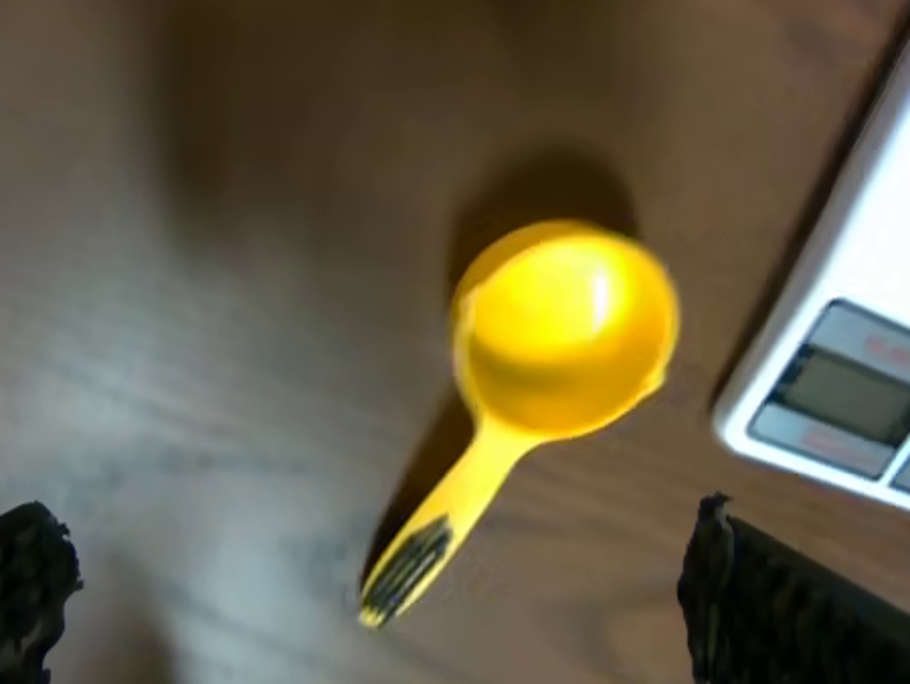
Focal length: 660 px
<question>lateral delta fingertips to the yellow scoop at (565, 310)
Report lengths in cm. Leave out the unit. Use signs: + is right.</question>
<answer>5.7</answer>
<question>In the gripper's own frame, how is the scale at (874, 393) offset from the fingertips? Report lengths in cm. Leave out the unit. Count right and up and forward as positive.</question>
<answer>17.4, -5.3, 12.5</answer>
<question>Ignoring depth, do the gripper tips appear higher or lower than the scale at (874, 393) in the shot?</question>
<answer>lower</answer>
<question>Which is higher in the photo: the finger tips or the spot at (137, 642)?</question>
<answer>the finger tips</answer>
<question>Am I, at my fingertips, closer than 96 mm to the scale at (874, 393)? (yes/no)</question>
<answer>no</answer>
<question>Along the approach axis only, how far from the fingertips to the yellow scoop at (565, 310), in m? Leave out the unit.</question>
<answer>0.117</answer>
